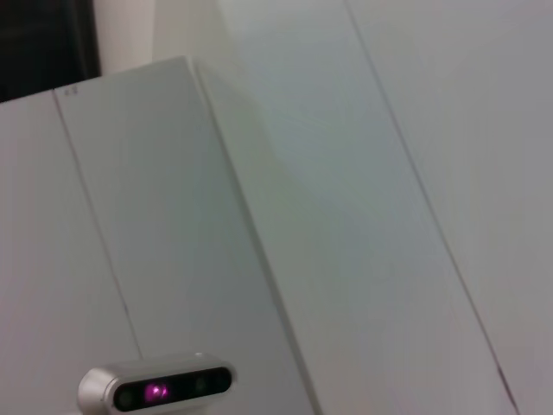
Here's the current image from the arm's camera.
How far is the spot at pixel <219, 137> from where the picture was taken? In feet, please. Roughly is fine. Leave out the unit.
Answer:
5
So how far away from us is the spot at pixel <170, 303> in this picture? In feet, please. Roughly is fine. Leave out the unit.
Answer:
4
Camera-to-spot at pixel <69, 73> range? In feet, please. Roughly is fine. Leave out the unit.
Answer:
14
Please estimate how far the spot at pixel <65, 277> lies from the spot at pixel <170, 303>. In feet, please. Roughly is fine. Leave out the unit.
Answer:
1
Depth estimate for the spot at pixel <266, 315>, please. In feet, please. Roughly is fine. Leave out the unit.
Answer:
4
Distance, the spot at pixel <38, 257> to the spot at pixel <435, 246>? In feet, please. Roughly is fine. Leave out the unit.
Answer:
3
If you measured from the camera, would the spot at pixel <435, 246> or the spot at pixel <38, 257> be closer?
Answer:
spot at pixel <435, 246>
